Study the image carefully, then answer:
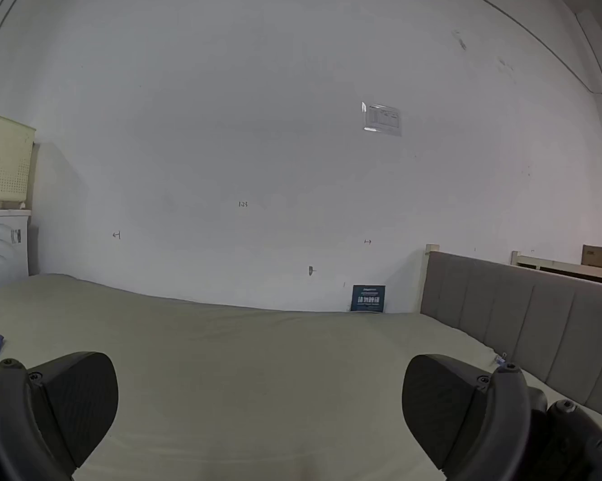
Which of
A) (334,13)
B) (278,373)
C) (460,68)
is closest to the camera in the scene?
(278,373)

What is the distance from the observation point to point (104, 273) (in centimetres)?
104.4

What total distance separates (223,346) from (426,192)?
1.204 metres

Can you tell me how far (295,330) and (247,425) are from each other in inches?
20.06

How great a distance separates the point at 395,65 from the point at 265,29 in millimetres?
759

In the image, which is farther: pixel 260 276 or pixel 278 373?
pixel 260 276

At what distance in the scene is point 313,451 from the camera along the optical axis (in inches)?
13.74

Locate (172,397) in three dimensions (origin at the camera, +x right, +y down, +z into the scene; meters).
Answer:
(-0.253, 0.333, 0.423)

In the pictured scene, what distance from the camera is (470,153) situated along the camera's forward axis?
1.303m

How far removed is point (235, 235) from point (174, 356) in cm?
64.5

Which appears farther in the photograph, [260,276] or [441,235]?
[441,235]

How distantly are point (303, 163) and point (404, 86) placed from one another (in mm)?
772

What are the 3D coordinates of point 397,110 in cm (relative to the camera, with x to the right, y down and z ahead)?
(53.8, -68.3, 121.3)

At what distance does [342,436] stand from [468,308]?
0.724m

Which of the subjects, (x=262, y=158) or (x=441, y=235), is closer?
(x=262, y=158)

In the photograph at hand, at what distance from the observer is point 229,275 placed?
114.0cm

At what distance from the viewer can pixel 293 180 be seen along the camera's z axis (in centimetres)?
115.7

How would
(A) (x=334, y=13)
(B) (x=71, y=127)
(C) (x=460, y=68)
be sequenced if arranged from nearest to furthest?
(B) (x=71, y=127), (A) (x=334, y=13), (C) (x=460, y=68)

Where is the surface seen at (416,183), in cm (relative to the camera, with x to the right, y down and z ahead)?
(61.3, -29.1, 125.2)

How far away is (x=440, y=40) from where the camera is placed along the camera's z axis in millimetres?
1233

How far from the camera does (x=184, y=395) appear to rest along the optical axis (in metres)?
0.442

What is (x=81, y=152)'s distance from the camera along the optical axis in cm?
97.4

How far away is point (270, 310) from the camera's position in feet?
3.677
